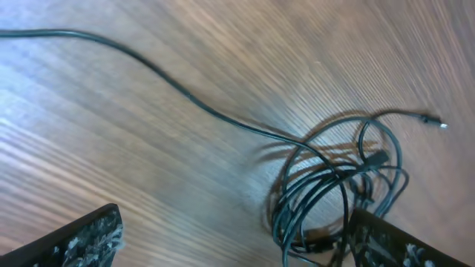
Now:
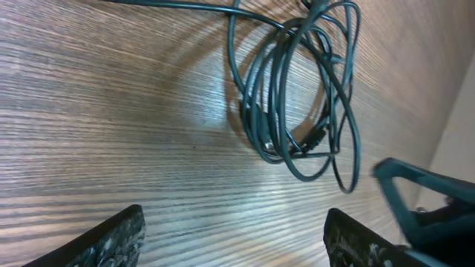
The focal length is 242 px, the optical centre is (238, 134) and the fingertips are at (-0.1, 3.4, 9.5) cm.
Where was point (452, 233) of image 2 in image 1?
out of view
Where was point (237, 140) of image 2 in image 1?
[264, 217]
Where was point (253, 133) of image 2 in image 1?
[277, 218]
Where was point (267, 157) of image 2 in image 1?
[278, 239]
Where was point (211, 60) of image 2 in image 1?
[274, 164]
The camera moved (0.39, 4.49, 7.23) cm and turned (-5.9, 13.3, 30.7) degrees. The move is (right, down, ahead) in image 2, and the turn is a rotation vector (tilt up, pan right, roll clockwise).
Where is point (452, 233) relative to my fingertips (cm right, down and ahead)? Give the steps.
Same point in image 1: out of view, so can't triangulate
Depth by eye: about 16.8 cm
Right of the camera: about 15.1 cm
Down from the camera: about 7.0 cm
Offset = (right, down, depth) - fingertips = (15.1, 7.0, 16.8) - (-0.1, 3.4, 9.5) = (15.2, 3.6, 7.3) cm
If I closed now, would that point be between the fingertips? no
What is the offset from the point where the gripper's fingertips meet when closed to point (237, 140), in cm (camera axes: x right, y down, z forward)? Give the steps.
Same point in image 1: (264, 217)
Lens distortion: small
With the camera's turn undone = (264, 217) rotated by (5.9, -13.3, -30.7) degrees = (241, 181)
Disparity in y = 181 - 140 = 41 px
Pixels from centre = 181 - 134 = 47 px
Depth = (focal length * move down - pixels from centre * move ahead) / disparity = (242 * 4.49 - 47 * 7.23) / 41 = (1086.58 - 339.81) / 41 = 746.77 / 41 = 18.2 cm
Right of the camera = (x - centre x) * depth / focal length = (237 - 238) * 18.2 / 242 = -0.1 cm
Down from the camera = (y - centre y) * depth / focal length = (140 - 134) * 18.2 / 242 = 0.5 cm
Offset = (right, down, depth) - fingertips = (-0.1, 0.5, 18.2) - (-0.1, 3.4, 9.5) = (0.0, -2.9, 8.7) cm
If I closed now, would that point be between the fingertips? no
